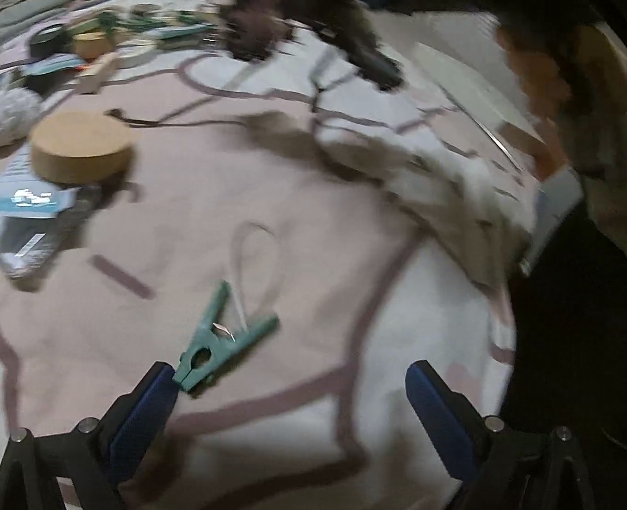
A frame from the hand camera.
the spot at pixel [202, 228] range from camera: 15.1 centimeters
range to the spot at pixel [374, 178]: 20.4 centimeters
the spot at pixel [256, 204] range from camera: 16.5 centimeters
3D distance between the spot at pixel [435, 66] and the spot at pixel [202, 228]: 59.4 centimeters
